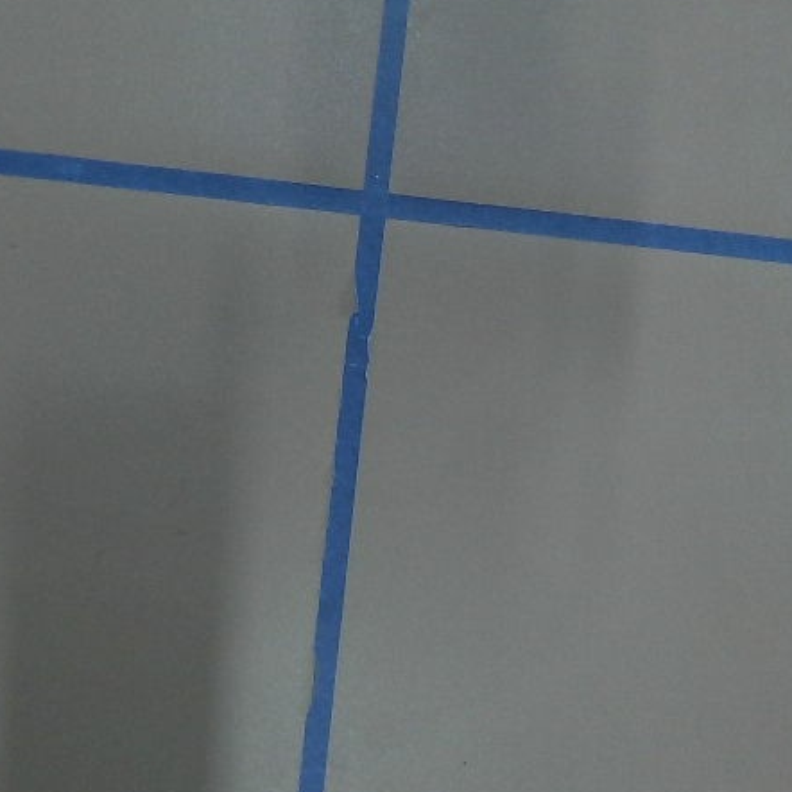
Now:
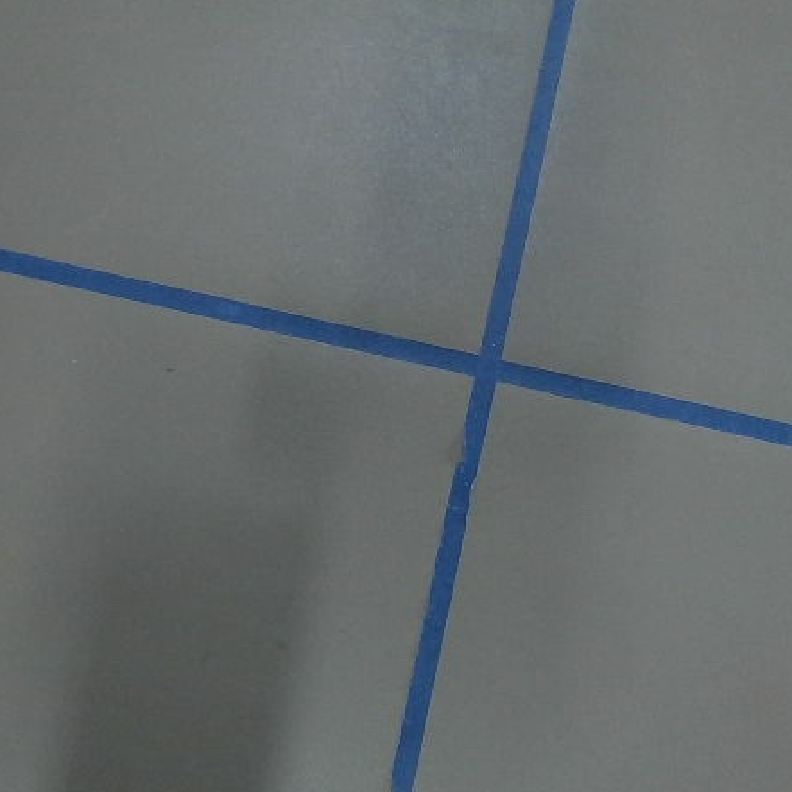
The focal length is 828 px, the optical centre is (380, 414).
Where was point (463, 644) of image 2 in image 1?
[376, 508]
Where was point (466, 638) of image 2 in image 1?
[379, 502]
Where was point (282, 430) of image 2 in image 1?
[152, 299]
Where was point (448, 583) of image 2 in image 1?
[354, 445]
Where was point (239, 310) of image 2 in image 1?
[86, 169]
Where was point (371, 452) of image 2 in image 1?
[255, 313]
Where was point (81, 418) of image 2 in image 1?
out of view
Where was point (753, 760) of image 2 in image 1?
[695, 594]
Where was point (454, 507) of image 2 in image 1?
[352, 364]
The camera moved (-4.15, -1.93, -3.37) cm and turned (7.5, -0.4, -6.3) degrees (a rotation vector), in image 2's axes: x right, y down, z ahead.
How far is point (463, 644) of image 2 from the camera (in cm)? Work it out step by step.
Match in image 1: (376, 508)
Lens distortion: small
With the camera's turn undone = (376, 508) rotated by (-7.5, 0.4, 6.3) degrees = (365, 619)
Disparity in x = 365 - 463 = -98 px
Pixels from centre = 365 - 380 = -15 px
Depth = (focal length * move right - pixels from centre * move ahead) / disparity = (828 * (-4.15) - (-15) * (-3.37)) / (-98) = (-3436.2 - 50.55) / (-98) = -3486.75 / (-98) = 35.6 cm
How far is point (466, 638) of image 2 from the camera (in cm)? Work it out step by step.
Match in image 1: (379, 502)
Lens distortion: small
With the camera's turn undone = (379, 502) rotated by (-7.5, 0.4, 6.3) degrees = (369, 613)
Disparity in x = 369 - 466 = -97 px
Pixels from centre = 369 - 380 = -11 px
Depth = (focal length * move right - pixels from centre * move ahead) / disparity = (828 * (-4.15) - (-11) * (-3.37)) / (-97) = (-3436.2 - 37.07) / (-97) = -3473.27 / (-97) = 35.8 cm
